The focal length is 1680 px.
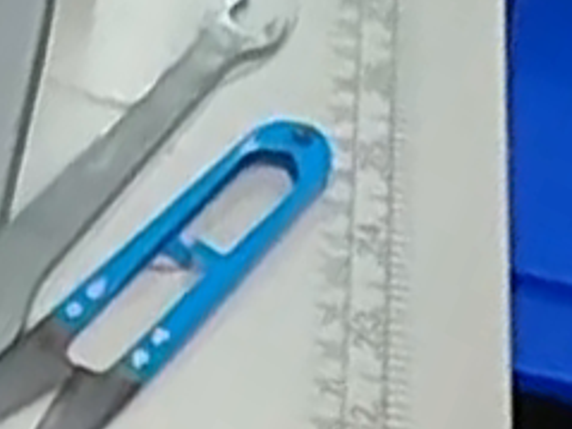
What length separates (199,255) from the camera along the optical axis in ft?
1.293

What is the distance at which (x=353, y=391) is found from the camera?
1.250 feet

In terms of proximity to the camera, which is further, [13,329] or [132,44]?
[132,44]

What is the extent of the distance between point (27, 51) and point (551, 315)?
0.347 metres

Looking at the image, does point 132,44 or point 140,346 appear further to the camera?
point 132,44

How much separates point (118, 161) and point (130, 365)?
58 mm

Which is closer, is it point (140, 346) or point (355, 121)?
point (140, 346)

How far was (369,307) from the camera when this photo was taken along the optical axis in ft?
1.296

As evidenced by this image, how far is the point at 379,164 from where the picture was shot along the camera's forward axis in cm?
42.1

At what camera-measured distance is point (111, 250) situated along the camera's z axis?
0.396 metres

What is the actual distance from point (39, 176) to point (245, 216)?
0.167 ft

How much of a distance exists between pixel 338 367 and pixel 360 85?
8.6 centimetres

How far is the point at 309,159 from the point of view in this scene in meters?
0.412

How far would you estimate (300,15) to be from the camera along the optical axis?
446 millimetres

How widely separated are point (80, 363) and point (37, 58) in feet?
0.307

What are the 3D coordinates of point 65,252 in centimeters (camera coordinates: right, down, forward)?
(-5.1, 0.9, 39.3)

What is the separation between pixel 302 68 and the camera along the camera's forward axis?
436 mm

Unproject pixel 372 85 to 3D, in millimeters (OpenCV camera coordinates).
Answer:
(22, -34, 436)

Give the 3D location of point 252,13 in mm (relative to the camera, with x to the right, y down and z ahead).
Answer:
(-9, -54, 449)

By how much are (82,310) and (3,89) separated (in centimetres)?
7.5

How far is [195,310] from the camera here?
1.278 ft
